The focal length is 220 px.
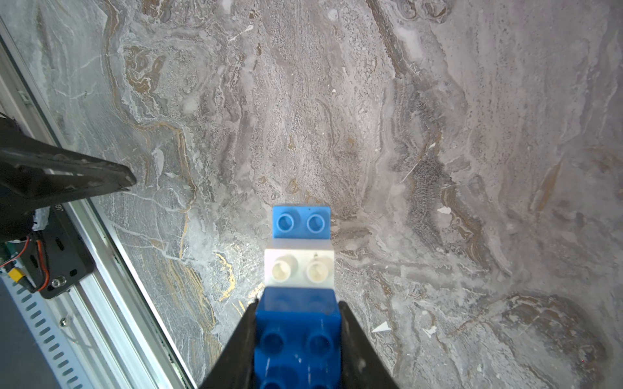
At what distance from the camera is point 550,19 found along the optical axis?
20.3 cm

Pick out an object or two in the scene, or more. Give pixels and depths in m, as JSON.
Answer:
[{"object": "dark blue brick", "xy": [296, 340], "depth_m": 0.079}]

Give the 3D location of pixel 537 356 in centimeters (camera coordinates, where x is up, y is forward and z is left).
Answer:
(-15.4, 21.9, -24.1)

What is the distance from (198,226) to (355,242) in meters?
0.173

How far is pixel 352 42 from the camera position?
21.9 centimetres

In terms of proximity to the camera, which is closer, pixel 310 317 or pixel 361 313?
pixel 310 317

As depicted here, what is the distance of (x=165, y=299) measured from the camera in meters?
0.252

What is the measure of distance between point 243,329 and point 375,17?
26.8 cm

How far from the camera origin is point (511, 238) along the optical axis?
0.215 metres

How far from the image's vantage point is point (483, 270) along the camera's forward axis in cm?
21.9

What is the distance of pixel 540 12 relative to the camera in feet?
0.668

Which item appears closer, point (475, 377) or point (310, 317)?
point (310, 317)

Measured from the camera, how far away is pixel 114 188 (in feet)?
0.435

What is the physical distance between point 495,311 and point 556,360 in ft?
0.239

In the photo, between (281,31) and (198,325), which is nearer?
(281,31)

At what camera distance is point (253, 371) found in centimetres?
7.7

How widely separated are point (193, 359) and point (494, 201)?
0.362 meters

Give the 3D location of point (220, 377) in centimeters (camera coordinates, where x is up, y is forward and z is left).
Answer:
(-4.8, 6.0, 2.2)
